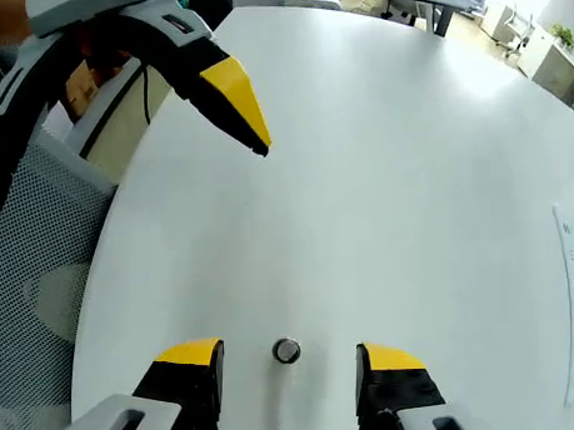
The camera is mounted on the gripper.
- Can you tell how far the spot at (303, 383) is from the camera (cm)? Reply in plain English.
- Seen from the camera, the spot at (303, 383) lies at a depth of 16.7 cm.
- How far is the spot at (90, 143) located from the spot at (300, 190) (cm)? Reply in plain English.
- The spot at (90, 143) and the spot at (300, 190) sit about 135.7 cm from each other.
- How far is the spot at (303, 383) away from the spot at (106, 74) (cm)? Reply in plain English.
- The spot at (106, 74) lies at a distance from the spot at (303, 383) of about 189.2 cm.
- Assess if the spot at (106, 74) is at a larger distance from the camera than the spot at (300, 190).
- yes
